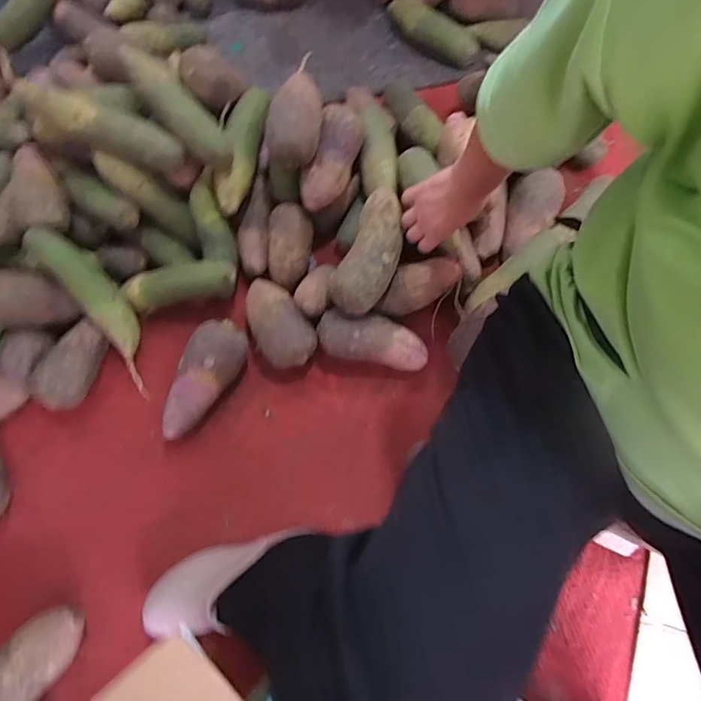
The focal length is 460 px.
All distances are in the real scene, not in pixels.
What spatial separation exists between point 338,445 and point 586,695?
17.80 inches

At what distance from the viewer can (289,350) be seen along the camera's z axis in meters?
0.651

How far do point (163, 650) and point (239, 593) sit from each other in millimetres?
165

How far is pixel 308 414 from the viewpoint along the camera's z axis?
0.701 meters

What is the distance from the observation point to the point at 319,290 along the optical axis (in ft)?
2.155

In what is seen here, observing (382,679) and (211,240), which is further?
(211,240)

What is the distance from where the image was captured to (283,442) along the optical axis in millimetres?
679

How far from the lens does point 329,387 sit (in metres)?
0.718

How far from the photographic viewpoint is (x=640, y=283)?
246 mm

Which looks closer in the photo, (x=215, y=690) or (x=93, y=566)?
(x=215, y=690)

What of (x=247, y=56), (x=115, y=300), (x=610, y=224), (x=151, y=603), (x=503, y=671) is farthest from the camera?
(x=247, y=56)

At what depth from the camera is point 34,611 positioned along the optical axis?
598 millimetres

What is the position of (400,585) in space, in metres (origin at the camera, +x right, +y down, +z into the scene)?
(0.035, 0.165, 0.314)

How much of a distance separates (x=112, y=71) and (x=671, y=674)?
3.601 feet

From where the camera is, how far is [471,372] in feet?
1.251

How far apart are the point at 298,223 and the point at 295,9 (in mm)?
577

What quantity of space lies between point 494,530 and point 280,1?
109.6cm

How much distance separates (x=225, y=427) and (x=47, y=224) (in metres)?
0.394

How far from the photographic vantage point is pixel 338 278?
63.8 centimetres

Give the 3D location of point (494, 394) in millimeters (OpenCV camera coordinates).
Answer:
(116, 36, 370)

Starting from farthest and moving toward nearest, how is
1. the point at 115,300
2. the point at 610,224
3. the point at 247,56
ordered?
the point at 247,56, the point at 115,300, the point at 610,224

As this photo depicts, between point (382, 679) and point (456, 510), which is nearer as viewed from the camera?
point (382, 679)

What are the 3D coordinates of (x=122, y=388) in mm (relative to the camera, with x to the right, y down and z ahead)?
(-352, 60, 702)
